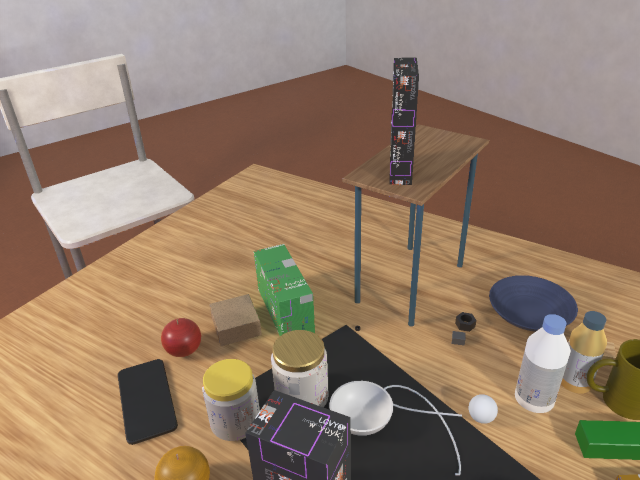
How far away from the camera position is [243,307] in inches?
41.09

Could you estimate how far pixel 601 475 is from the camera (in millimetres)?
778

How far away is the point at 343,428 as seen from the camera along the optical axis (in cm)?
64.3

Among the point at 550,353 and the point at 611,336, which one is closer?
the point at 550,353

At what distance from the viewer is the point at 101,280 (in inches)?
46.86

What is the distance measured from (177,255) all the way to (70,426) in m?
0.466

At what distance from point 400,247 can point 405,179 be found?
37.3 centimetres

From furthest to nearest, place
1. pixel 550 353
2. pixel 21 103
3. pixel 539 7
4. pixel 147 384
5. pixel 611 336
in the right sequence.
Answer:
pixel 539 7, pixel 21 103, pixel 611 336, pixel 147 384, pixel 550 353

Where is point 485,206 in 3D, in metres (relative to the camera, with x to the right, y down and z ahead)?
(0.782, -0.158, 2.629)

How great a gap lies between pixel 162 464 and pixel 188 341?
0.251m

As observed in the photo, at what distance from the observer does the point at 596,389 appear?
87.0cm

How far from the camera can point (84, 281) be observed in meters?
1.189

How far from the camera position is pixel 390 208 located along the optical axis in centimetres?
139.7

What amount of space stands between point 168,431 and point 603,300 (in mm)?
835

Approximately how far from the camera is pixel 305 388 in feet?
2.732

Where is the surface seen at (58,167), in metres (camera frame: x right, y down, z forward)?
(-1.474, -0.409, 3.137)

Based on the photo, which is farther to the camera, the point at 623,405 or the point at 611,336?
the point at 611,336
